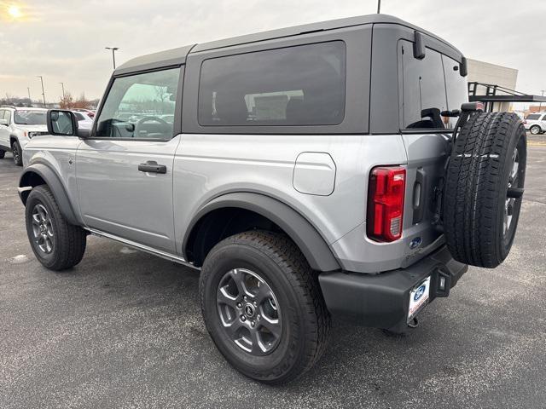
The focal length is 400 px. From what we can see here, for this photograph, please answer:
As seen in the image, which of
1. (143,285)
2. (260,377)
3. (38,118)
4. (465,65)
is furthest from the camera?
(38,118)

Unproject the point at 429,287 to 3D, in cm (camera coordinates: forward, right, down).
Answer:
(217, 85, 45)

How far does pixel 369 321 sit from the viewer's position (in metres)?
1.99

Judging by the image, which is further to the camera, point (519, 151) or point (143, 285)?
point (143, 285)

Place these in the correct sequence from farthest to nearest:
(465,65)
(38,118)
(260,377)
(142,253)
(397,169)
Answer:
(38,118)
(142,253)
(465,65)
(260,377)
(397,169)

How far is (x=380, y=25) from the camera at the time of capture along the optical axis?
192 centimetres

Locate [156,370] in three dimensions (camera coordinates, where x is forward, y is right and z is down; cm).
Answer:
(245, -72, 102)

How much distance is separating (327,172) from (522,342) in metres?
2.02

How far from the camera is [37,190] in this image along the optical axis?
3918 mm

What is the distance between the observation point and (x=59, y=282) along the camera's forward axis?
3.75m

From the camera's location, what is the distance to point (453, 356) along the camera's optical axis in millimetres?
2596

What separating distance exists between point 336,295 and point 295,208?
1.58 ft

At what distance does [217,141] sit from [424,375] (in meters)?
1.90

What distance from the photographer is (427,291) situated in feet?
7.10

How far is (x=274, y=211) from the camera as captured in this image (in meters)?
2.10

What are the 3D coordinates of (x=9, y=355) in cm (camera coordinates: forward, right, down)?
(259, -171, 99)

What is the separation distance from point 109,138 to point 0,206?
5.30 meters

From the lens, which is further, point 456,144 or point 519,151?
point 519,151

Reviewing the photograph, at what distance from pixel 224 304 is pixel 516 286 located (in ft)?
9.28

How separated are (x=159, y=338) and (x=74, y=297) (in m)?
1.12

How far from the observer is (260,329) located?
2.34 meters

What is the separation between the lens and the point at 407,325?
2018mm

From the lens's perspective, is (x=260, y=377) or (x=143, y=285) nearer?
(x=260, y=377)
